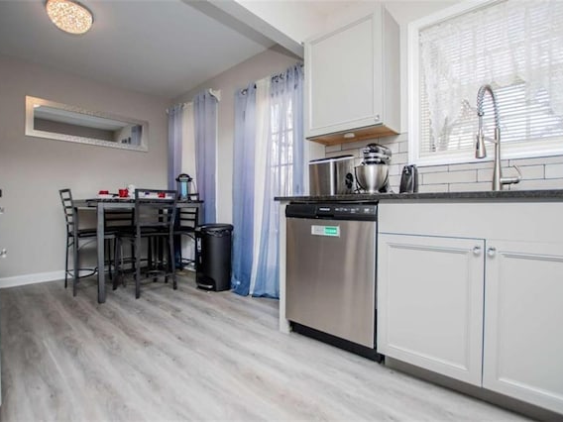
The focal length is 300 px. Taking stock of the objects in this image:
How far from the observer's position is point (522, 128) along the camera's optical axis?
167 cm

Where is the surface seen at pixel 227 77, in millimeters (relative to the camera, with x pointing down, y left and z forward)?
(-1541, 629, 3418)

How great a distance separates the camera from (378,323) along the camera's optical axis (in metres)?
1.54

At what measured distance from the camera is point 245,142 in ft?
10.1

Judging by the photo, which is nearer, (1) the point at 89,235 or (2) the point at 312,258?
(2) the point at 312,258

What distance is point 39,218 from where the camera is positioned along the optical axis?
3193 mm

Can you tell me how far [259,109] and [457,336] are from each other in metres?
2.49

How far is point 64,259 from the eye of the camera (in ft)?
11.1

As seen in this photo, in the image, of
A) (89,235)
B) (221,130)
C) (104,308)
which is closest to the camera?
(104,308)

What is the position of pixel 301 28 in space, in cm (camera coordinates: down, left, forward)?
(-140, -15, 229)

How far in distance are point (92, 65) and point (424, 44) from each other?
10.9ft

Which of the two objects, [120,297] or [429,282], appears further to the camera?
[120,297]

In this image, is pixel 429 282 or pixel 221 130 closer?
pixel 429 282

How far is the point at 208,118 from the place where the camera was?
3503 mm

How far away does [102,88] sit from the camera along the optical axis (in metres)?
3.66

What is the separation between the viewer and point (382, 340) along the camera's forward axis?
5.01 ft

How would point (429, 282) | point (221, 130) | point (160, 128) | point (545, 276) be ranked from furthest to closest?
1. point (160, 128)
2. point (221, 130)
3. point (429, 282)
4. point (545, 276)

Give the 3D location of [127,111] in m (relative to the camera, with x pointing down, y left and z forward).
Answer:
(-1.32, 2.05, 3.87)

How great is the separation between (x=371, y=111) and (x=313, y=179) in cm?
61

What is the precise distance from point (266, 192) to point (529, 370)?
2173mm

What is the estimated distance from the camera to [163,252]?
393 centimetres

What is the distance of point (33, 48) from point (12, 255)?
2.12 metres

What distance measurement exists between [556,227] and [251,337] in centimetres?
161
